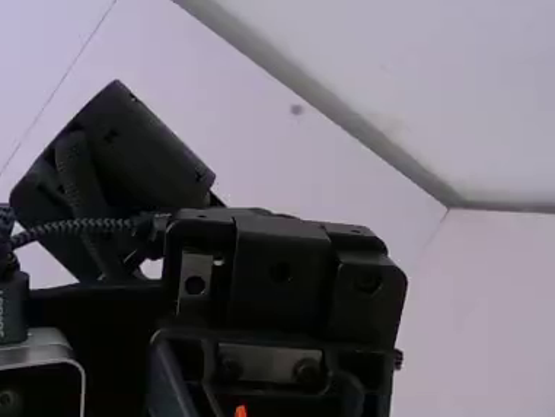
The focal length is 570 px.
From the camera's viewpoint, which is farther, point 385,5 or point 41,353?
point 385,5

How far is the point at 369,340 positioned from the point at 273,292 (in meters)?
0.030

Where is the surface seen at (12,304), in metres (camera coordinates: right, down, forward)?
(-0.072, 0.026, 0.148)

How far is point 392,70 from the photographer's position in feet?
2.380

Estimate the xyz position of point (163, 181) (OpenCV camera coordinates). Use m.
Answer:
(-0.044, -0.010, 0.222)

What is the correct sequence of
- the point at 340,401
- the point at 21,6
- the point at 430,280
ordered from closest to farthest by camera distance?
1. the point at 340,401
2. the point at 21,6
3. the point at 430,280

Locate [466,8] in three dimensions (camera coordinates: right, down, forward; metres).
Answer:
(0.168, -0.177, 0.540)

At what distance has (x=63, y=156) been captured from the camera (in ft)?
0.692

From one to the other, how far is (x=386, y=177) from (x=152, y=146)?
2.419 feet

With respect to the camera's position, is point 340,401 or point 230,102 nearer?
point 340,401

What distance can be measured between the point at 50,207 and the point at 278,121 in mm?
675

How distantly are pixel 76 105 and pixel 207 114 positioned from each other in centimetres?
18.6

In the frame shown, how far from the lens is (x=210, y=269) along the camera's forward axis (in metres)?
0.162

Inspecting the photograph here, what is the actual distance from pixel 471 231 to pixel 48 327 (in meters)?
0.788

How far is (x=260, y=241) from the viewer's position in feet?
0.519

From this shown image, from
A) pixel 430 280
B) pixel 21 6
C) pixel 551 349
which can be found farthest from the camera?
pixel 430 280

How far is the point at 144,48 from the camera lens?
82.3 centimetres

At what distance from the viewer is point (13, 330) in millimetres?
149

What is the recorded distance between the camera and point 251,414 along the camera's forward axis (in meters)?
0.140

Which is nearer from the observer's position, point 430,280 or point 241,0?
point 241,0

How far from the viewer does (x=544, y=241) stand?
2.371ft

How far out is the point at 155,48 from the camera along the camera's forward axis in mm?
827

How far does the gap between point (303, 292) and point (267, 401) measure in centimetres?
3.4
